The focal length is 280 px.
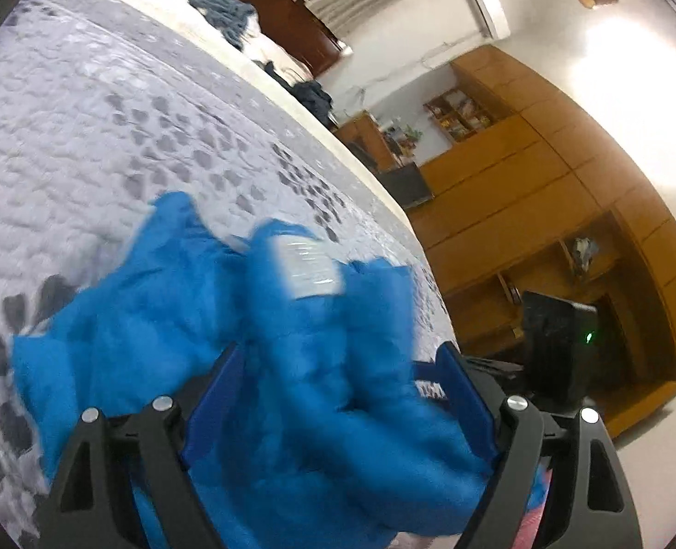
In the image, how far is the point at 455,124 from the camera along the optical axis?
103.36 inches

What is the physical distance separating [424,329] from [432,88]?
328.8cm

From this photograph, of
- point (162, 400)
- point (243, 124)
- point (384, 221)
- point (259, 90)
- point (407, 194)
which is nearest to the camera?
point (162, 400)

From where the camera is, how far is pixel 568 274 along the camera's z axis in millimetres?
1529

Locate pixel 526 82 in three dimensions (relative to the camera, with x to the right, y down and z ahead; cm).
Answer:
(174.0, -178.7, 173.1)

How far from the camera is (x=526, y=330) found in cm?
22.8

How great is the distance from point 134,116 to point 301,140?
347 millimetres

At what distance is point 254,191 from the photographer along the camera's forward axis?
0.988 feet

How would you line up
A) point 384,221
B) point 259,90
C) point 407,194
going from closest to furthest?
point 259,90
point 384,221
point 407,194

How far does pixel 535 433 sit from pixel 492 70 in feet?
10.603

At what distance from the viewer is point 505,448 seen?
5.4 centimetres

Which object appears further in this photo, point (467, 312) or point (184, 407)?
point (467, 312)

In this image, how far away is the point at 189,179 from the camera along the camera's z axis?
0.222m

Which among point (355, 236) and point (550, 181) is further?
point (550, 181)

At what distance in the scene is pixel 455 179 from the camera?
6.471 feet

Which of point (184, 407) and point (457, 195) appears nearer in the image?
point (184, 407)

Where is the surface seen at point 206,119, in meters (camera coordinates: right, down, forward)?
(-0.157, -0.185, 0.275)

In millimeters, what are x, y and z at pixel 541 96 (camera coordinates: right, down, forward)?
(1768, -1551, 1619)

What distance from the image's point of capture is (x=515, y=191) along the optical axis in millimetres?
1655

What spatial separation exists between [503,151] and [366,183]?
5.642 ft

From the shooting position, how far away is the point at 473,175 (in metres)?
1.882

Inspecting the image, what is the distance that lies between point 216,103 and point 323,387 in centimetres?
37.0

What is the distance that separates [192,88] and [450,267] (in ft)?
6.014
